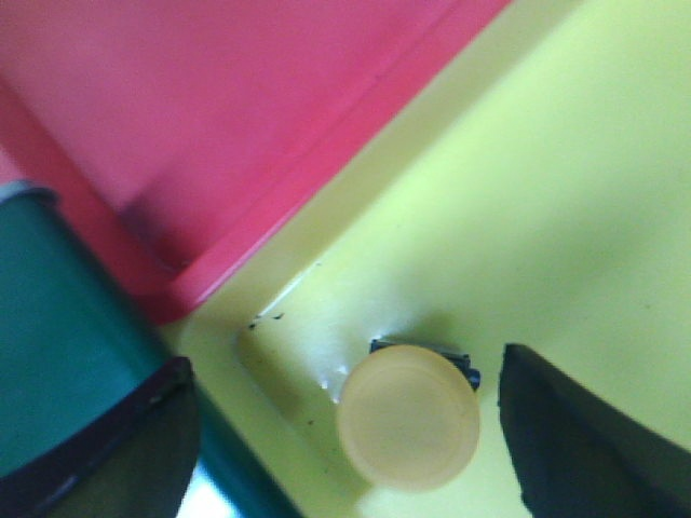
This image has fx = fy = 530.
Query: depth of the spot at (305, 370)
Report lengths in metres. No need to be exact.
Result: Looks like 0.23 m.
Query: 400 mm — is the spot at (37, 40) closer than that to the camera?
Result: yes
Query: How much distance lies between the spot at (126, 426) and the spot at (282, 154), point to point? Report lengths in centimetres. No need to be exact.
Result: About 17 cm apart.
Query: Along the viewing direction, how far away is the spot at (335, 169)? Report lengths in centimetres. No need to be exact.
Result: About 20 cm from the camera.
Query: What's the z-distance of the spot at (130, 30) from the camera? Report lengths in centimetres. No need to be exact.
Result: The depth is 26 cm.
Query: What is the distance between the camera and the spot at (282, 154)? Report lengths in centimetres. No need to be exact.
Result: Roughly 24 cm from the viewpoint.
